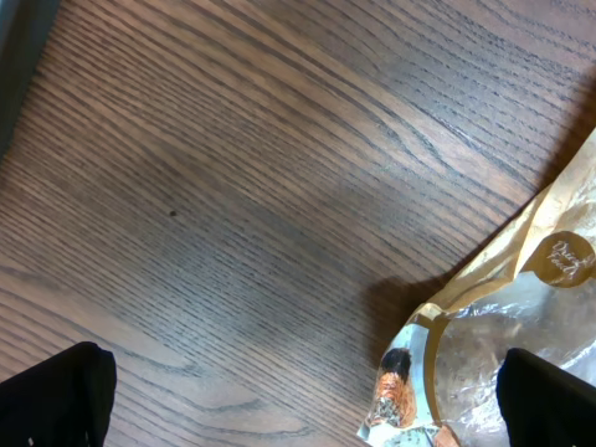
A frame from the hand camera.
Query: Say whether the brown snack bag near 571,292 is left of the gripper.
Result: No
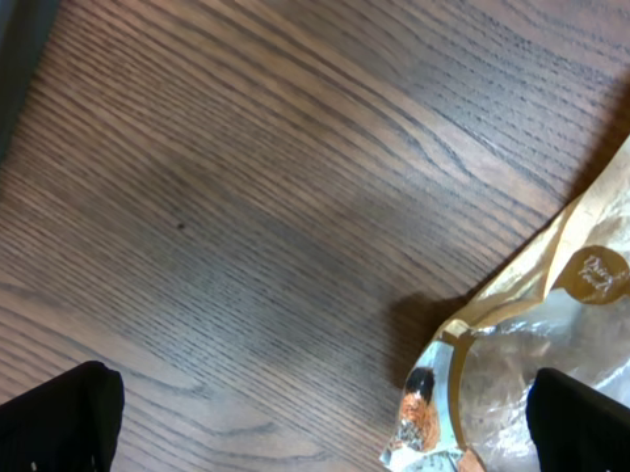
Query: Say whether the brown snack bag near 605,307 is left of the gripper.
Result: No
